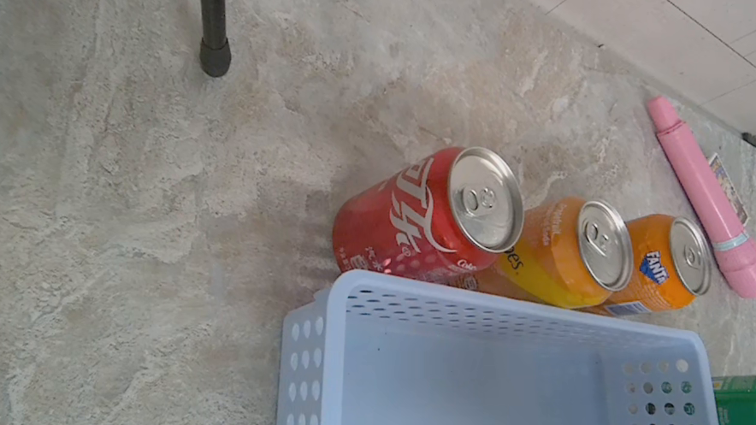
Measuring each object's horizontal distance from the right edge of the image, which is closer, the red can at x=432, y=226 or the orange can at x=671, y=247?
The orange can
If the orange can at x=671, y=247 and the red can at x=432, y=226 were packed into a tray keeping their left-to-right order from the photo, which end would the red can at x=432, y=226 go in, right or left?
Left
